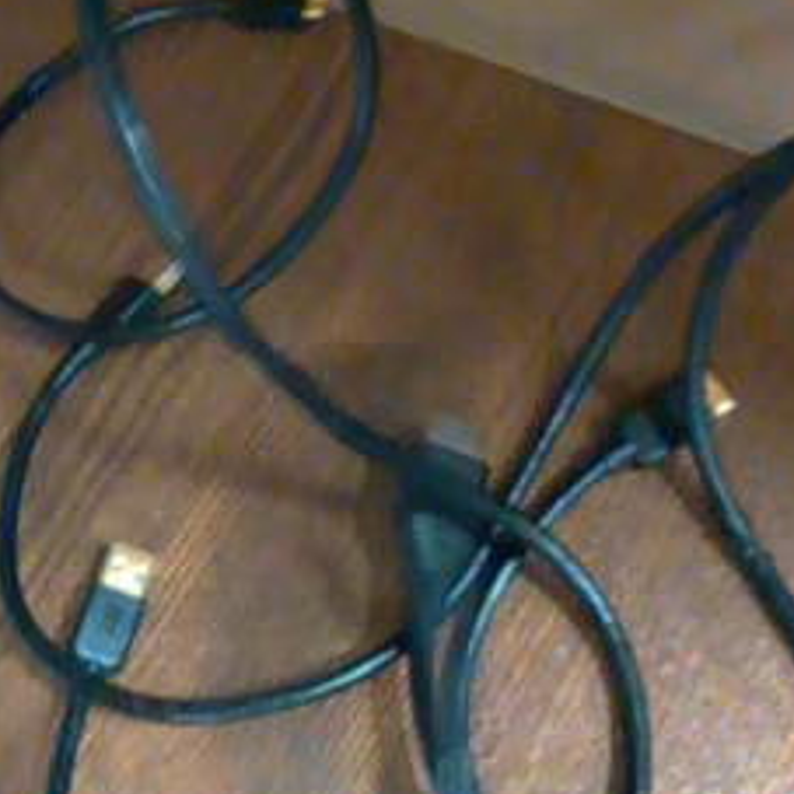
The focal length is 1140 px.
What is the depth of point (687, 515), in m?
0.269
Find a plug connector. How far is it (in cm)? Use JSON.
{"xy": [124, 575], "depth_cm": 28.9}
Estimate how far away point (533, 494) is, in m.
0.278
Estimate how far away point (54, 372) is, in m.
0.313
